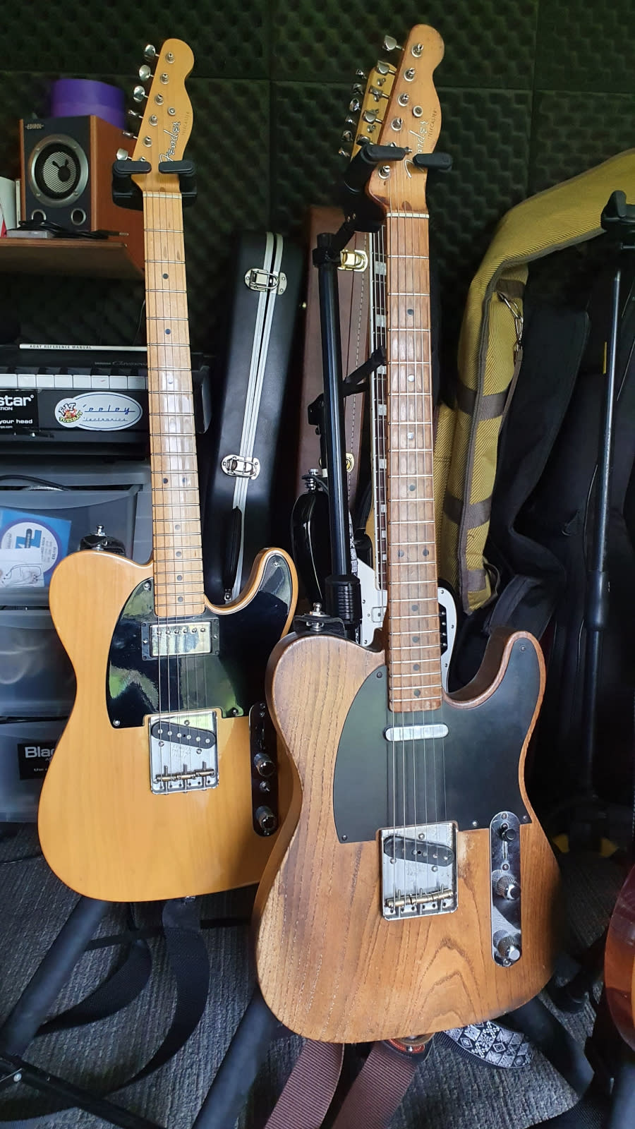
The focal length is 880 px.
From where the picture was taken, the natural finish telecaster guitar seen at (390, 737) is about 81.9 cm away.
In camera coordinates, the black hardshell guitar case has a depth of 124.3 cm.
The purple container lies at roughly 130.5 cm from the camera.
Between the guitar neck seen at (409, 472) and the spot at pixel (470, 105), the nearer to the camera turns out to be the guitar neck seen at (409, 472).
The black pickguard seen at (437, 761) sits 83.1 cm from the camera.
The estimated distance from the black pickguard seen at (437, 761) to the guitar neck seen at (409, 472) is 27.4 cm.
